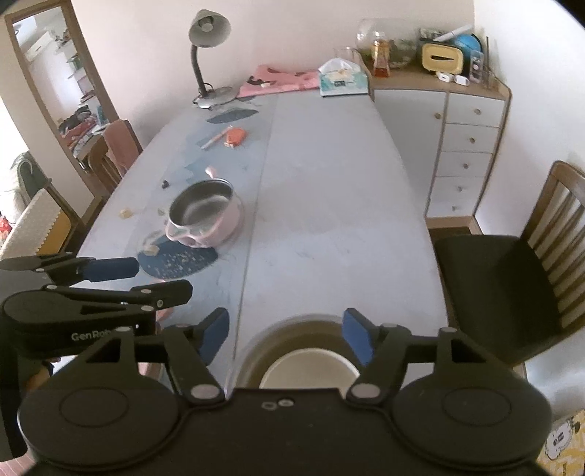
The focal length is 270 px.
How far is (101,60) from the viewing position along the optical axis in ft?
2.969

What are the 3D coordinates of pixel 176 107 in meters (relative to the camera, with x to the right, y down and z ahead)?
(-0.571, -0.732, 1.185)

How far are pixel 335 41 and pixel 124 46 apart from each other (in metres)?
1.019

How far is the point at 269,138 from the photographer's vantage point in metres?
0.689

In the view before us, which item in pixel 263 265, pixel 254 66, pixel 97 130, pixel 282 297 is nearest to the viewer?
pixel 282 297

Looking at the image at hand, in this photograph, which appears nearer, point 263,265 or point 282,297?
point 282,297

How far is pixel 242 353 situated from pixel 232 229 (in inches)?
9.29

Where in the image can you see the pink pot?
(205,216)

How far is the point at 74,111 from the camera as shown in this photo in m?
2.697

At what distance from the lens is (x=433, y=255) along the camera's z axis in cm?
38.8

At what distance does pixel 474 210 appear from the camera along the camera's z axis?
3.914ft

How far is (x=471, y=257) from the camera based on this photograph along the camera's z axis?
69.5 cm

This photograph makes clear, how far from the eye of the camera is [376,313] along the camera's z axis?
0.353m

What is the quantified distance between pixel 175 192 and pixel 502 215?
4.261ft

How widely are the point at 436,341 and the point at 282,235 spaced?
40.2 cm

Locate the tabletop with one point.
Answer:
[329, 205]

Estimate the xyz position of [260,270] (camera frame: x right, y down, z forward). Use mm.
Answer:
(-43, 33, 432)

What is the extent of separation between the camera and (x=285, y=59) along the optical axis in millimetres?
1006

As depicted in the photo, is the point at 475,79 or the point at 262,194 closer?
the point at 262,194
